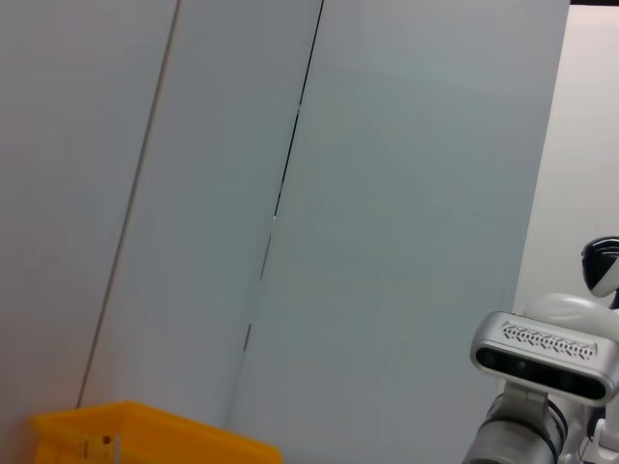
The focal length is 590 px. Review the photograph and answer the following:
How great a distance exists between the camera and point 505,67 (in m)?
0.96

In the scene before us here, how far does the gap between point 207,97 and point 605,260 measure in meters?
1.81

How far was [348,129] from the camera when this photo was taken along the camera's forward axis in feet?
3.31

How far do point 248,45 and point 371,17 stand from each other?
32.0 cm

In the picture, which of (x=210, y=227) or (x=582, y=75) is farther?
(x=582, y=75)

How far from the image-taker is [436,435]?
0.90 meters

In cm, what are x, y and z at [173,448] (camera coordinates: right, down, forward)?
(-13.4, 22.1, 61.3)

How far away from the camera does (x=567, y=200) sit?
2.79 meters

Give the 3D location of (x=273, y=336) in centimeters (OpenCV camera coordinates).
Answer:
(-5.1, 17.2, 99.1)

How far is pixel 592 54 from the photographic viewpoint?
294.7cm

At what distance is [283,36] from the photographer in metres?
0.92

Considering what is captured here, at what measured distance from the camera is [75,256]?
1.814ft

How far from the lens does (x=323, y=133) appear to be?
1.02 meters

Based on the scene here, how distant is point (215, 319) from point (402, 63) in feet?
1.74

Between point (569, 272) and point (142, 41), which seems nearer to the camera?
point (142, 41)

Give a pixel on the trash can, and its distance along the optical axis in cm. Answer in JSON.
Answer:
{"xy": [146, 435], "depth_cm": 62.6}

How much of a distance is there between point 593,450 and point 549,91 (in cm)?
131.2

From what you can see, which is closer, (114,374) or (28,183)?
(28,183)
